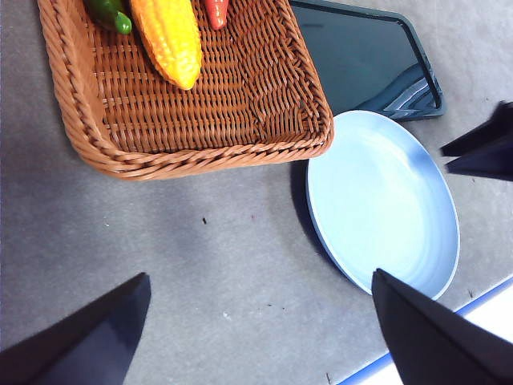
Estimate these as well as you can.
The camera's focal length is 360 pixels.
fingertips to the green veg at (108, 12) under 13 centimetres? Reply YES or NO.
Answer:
NO
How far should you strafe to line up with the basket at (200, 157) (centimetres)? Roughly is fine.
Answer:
Roughly 4 centimetres to the left for the basket at (200, 157).
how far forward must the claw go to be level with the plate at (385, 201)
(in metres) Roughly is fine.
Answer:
Looks like 0.26 metres.
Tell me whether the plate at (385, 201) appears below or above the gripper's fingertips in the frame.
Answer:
The plate at (385, 201) appears above the gripper's fingertips in the frame.
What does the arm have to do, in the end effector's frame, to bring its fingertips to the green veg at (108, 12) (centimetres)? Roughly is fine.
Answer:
The TCP reaches the green veg at (108, 12) after a tool-frame translation of 11 centimetres to the left, 10 centimetres up and 18 centimetres forward.
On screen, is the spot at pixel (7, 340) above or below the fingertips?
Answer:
In the image, the spot at pixel (7, 340) is below the fingertips.
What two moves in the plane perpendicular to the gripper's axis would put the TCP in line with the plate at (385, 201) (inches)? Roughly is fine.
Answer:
The in-plane displacement from the gripper axis to the plate at (385, 201) amounts to 5 inches to the right and 3 inches down.
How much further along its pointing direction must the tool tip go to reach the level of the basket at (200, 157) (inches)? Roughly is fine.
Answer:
Estimated 5 inches.
